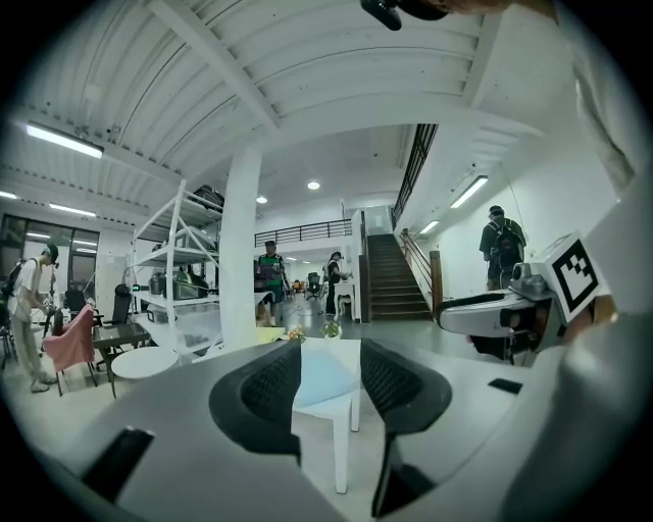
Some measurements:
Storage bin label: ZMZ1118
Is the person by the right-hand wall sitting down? No, that person is standing.
Depth comparison between the point near (328, 377) and the spot at (451, 212): which is farther? The spot at (451, 212) lies farther out.
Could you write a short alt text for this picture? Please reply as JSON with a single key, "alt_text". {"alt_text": "Fisheye view past black gripper fingers into a bright white workshop with a staircase, metal shelving and several people standing around."}
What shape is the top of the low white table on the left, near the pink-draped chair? The tabletop is round.
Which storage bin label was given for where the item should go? ZMZ1118
Say how far the spot at (236, 262) is from the point near (328, 377). Straight line: 1.19 metres.
I want to know how far the spot at (435, 262) is from the camera. Close to 2.51 metres.
